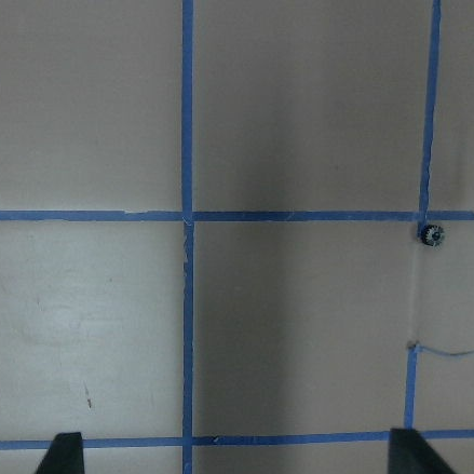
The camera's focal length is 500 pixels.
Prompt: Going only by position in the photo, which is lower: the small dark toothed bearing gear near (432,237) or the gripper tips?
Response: In the photo, the gripper tips appear lower than the small dark toothed bearing gear near (432,237).

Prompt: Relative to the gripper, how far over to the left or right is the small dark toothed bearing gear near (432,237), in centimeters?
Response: Looks like 23.1 cm to the right.

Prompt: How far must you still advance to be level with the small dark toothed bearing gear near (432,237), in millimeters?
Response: Looks like 365 mm.

